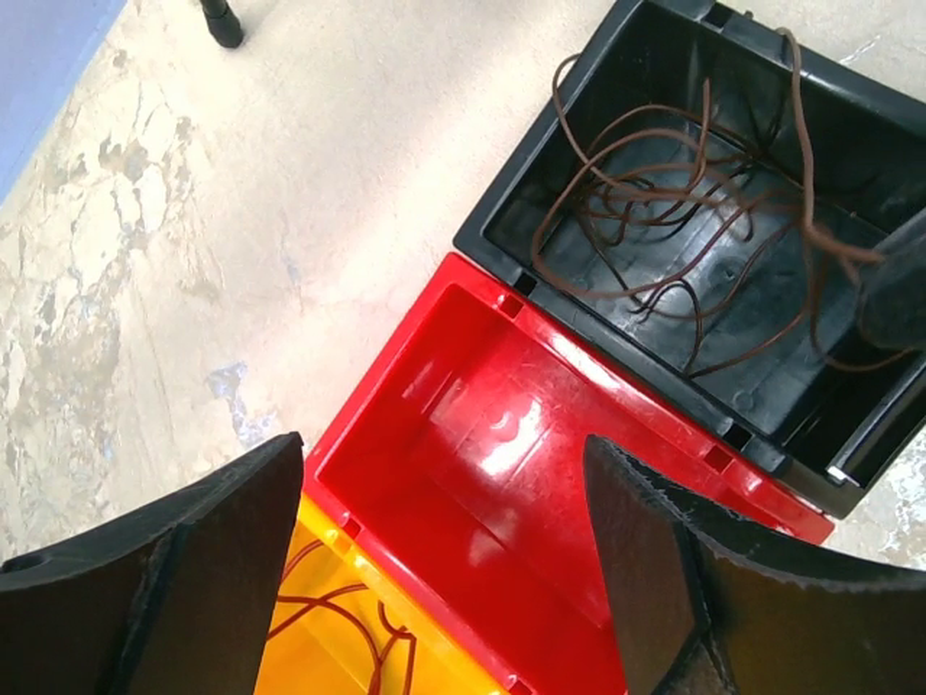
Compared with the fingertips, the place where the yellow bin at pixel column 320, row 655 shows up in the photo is lower.
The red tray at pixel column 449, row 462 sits 0.154 meters from the gripper's fingertips.
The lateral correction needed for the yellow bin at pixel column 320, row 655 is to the left.
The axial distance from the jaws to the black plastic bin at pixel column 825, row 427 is 0.045 meters.
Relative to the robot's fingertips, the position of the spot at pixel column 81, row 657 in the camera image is lower.
